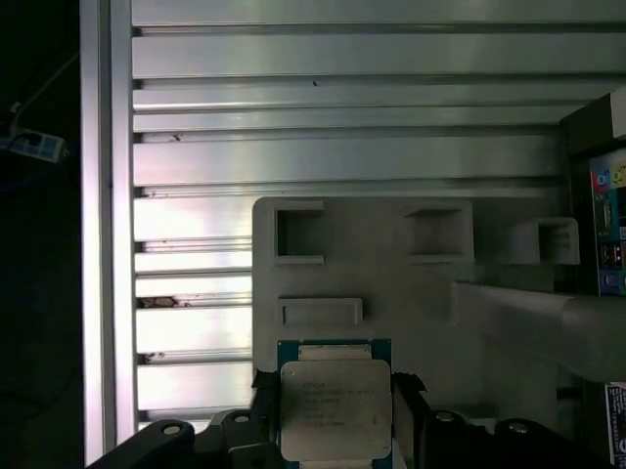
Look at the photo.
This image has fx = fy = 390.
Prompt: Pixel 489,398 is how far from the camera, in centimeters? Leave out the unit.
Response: 27.5

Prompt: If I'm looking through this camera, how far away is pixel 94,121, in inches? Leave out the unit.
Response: 11.0

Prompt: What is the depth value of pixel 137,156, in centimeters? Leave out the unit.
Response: 28.0

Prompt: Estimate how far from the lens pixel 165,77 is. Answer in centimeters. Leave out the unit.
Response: 28.3

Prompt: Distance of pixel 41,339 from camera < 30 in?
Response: No.

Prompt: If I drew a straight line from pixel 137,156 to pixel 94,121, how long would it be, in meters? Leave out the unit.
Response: 0.040

